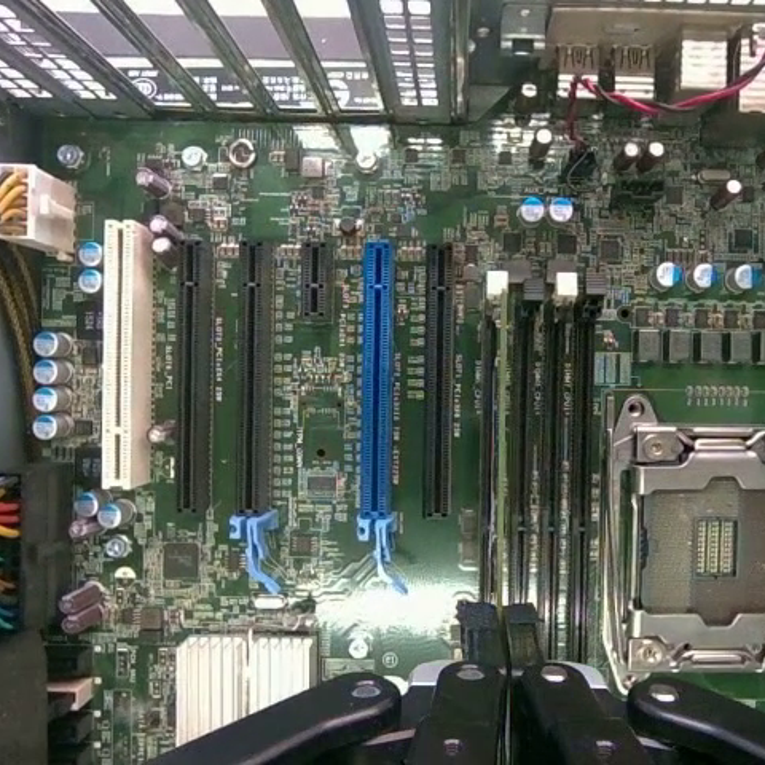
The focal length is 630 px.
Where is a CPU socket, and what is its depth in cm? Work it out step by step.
Position in the image: (714, 537)
Opposite edges: (719, 670), (724, 426)
Size in the image = sqrt((724 - 719)**2 + (670 - 426)**2) = 244 px
True size ~ 8.3 cm
Depth = focal length * true size / size in the image = 630 * 8.3 / 244 = 21.4 cm
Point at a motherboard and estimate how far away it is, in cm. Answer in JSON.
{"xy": [625, 375], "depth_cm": 21.5}
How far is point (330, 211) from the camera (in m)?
0.213
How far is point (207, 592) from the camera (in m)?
0.213
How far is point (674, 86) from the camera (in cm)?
19.0
